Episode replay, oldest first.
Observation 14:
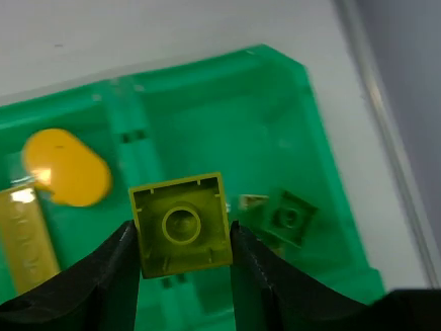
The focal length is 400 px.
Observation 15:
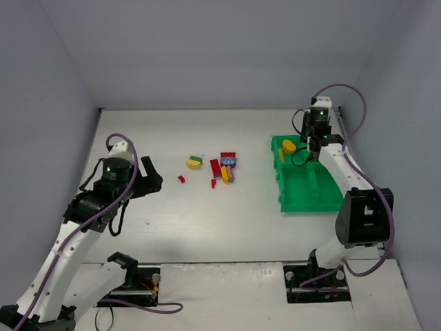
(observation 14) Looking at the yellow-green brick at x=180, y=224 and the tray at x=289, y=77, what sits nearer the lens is the yellow-green brick.
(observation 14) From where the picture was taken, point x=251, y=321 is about 0.10 metres away.
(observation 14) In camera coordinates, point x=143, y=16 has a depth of 0.33 metres.
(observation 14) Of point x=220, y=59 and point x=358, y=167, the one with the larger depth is point x=358, y=167.
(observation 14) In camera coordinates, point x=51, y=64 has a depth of 0.31 metres.
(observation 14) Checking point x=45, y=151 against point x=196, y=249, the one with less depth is point x=196, y=249.
